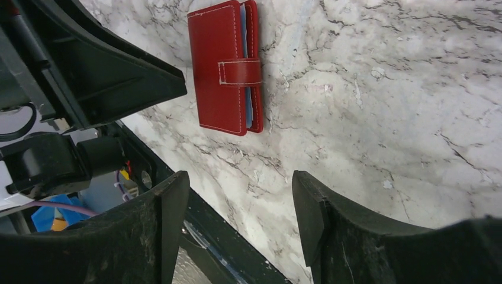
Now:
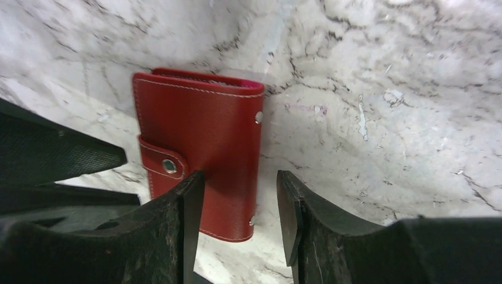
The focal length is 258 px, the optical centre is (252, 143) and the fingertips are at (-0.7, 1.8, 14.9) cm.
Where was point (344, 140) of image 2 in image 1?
[346, 110]
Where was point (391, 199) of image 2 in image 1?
[386, 161]
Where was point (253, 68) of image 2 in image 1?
[284, 61]
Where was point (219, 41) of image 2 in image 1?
[264, 44]
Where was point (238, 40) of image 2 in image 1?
[275, 43]
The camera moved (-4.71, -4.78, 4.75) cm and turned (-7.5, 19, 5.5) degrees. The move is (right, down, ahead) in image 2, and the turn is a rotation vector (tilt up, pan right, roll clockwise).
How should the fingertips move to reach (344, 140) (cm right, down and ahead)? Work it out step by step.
Same point in image 1: (346, 110)
Lens distortion: small
Corrected for the turn = (346, 110) rotated by (7.5, -19, -5.5) degrees = (253, 73)
Shift in x = 253 − 344 = -91 px
Pixels from centre = 253 − 252 = 1 px
Depth = (focal length × move right − pixels from centre × move ahead) ÷ shift = (258 × (-4.71) − 1 × 4.75) ÷ (-91) = (-1215.18 − 4.75) ÷ (-91) = -1219.93 ÷ (-91) = 13.4 cm
Right of the camera = (x − centre x) × depth ÷ focal length = (344 − 252) × 13.4 ÷ 258 = 4.8 cm
Down from the camera = (y − centre y) × depth ÷ focal length = (140 − 143) × 13.4 ÷ 258 = -0.2 cm
From the fingertips = (right, down, depth) − fingertips = (4.8, -0.2, 13.4) − (-0.7, 1.8, 14.9) = (5.5, -2.0, -1.5) cm
Between the fingers? no
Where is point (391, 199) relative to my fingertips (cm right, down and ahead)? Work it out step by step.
Same point in image 1: (386, 161)
Lens distortion: small
Corrected for the turn = (386, 161) rotated by (7.5, -19, -5.5) degrees = (290, 119)
Shift in x = 290 − 391 = -101 px
Pixels from centre = 290 − 252 = 38 px
Depth = (focal length × move right − pixels from centre × move ahead) ÷ shift = (258 × (-4.71) − 38 × 4.75) ÷ (-101) = (-1215.18 − 180.5) ÷ (-101) = -1395.68 ÷ (-101) = 13.8 cm
Right of the camera = (x − centre x) × depth ÷ focal length = (391 − 252) × 13.8 ÷ 258 = 7.4 cm
Down from the camera = (y − centre y) × depth ÷ focal length = (199 − 143) × 13.8 ÷ 258 = 3.0 cm
From the fingertips = (right, down, depth) − fingertips = (7.4, 3.0, 13.8) − (-0.7, 1.8, 14.9) = (8.1, 1.2, -1.1) cm
Between the fingers? no
